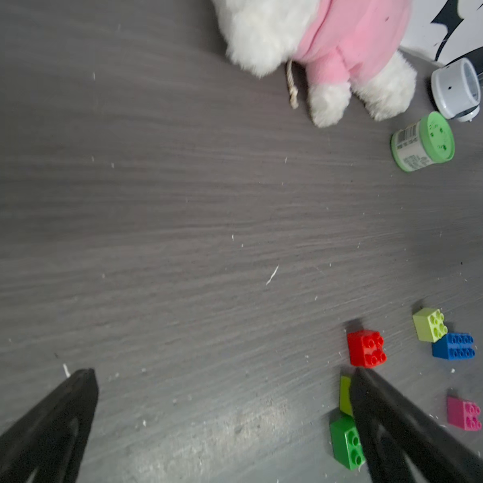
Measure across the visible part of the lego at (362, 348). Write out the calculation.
True size ≈ 3.5 cm
Edge pixels: (349, 351), (382, 346)
Apparent size = √((382 - 349)² + (351 - 346)²) = 33 px
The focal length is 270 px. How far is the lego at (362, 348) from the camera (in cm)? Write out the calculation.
Depth = focal length × true size / apparent size = 270 × 3.5 / 33 = 28.6 cm
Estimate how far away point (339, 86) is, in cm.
30.3
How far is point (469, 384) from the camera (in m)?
0.398
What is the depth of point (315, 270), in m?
0.301
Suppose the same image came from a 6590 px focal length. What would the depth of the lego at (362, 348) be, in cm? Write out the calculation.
Depth = focal length × true size / apparent size = 6590 × 3.5 / 33 = 698.9 cm
